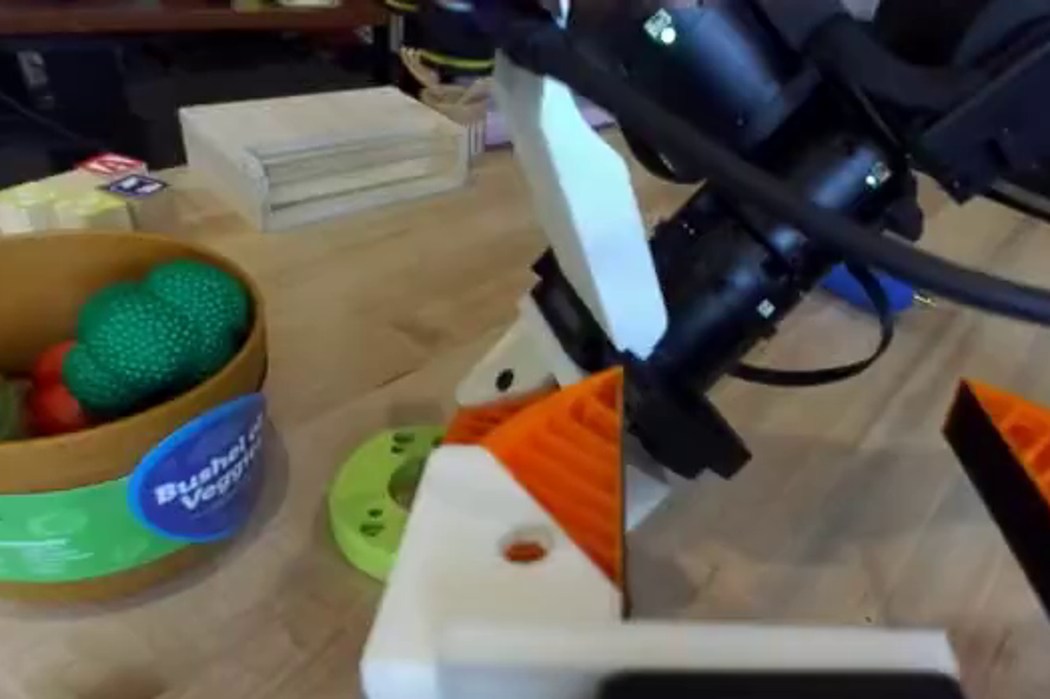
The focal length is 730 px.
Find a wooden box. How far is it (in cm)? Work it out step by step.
Location: (309, 159)
Opposite edges: (198, 172), (465, 144)
Size in the image = sqrt((465 - 198)^2 + (172 - 144)^2) = 268 px
Real size ≈ 20.5 cm
Depth = focal length * real size / size in the image = 730 * 20.5 / 268 = 55.8 cm
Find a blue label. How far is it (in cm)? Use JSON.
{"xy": [193, 481], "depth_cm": 26.9}
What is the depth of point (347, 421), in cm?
39.2
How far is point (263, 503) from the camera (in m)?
0.340
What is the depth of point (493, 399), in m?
0.313
